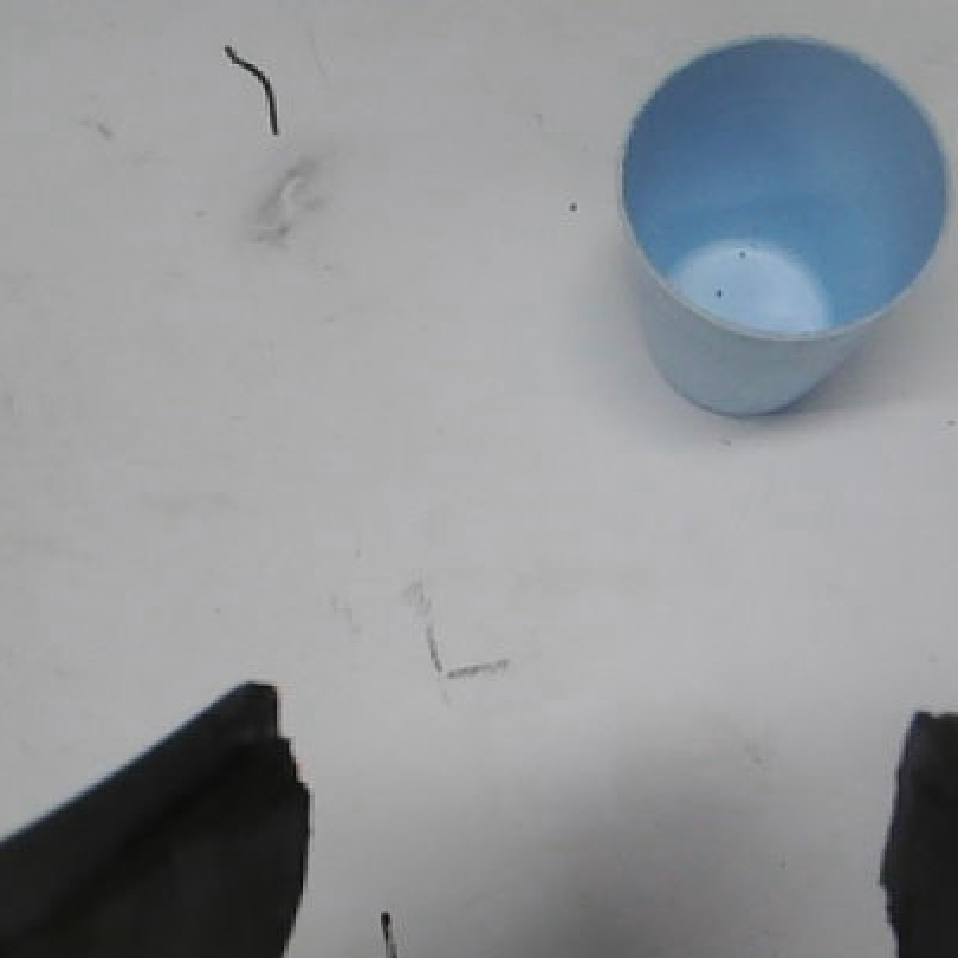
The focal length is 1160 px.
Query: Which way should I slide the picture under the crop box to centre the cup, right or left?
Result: left
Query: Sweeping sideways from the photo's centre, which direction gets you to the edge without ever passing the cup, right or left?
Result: left
